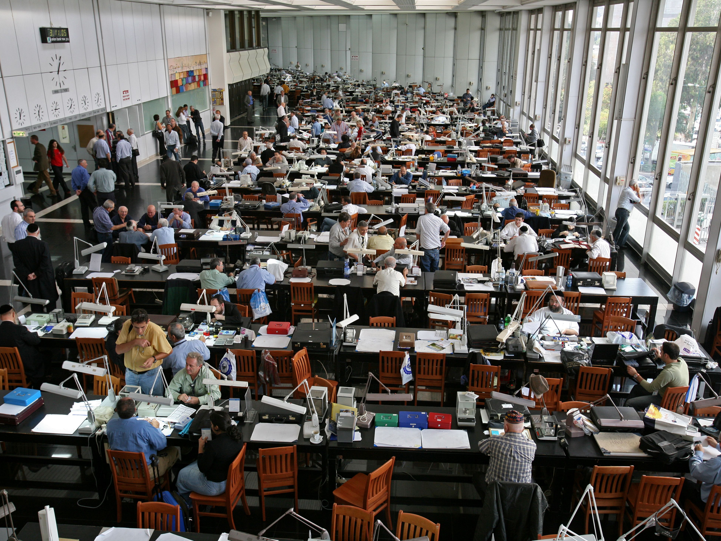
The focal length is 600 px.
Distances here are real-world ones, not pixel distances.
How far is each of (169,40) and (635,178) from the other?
17029mm

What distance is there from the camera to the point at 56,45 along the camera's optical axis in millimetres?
14698

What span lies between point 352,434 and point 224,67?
958 inches

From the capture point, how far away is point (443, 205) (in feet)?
43.3

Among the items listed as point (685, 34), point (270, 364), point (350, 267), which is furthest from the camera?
point (685, 34)

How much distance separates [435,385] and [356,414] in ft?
5.48

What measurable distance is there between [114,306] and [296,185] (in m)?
6.57

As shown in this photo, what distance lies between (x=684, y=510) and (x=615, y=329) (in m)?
3.15

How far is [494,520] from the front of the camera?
4.47 meters

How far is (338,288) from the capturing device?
28.2 feet

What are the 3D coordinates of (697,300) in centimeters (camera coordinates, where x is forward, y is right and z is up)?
(895, 507, -45)

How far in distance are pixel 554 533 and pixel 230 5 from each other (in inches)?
844

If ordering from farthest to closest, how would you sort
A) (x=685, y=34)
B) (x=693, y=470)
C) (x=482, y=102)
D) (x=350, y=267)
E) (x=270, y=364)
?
(x=482, y=102)
(x=685, y=34)
(x=350, y=267)
(x=270, y=364)
(x=693, y=470)

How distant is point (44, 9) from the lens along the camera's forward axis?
14159 millimetres

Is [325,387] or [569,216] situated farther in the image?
[569,216]

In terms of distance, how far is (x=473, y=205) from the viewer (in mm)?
12458

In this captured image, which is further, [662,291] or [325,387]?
[662,291]

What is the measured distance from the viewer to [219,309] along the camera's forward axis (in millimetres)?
7367

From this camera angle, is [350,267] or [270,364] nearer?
[270,364]

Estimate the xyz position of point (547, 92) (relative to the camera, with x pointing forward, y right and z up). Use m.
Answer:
(22.33, 6.99, 6.66)

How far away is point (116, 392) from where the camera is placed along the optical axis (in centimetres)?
623

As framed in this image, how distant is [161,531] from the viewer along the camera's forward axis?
445 cm

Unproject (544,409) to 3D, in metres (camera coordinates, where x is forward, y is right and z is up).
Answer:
(5.62, 1.74, -1.31)
